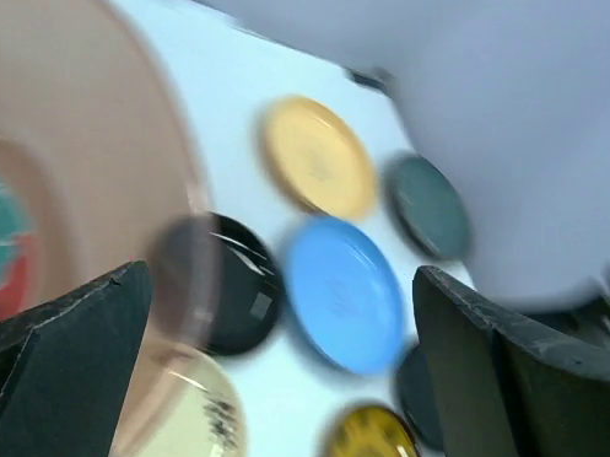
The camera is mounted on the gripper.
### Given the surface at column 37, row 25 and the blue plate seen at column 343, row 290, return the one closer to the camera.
surface at column 37, row 25

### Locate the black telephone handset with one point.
Not in this picture.

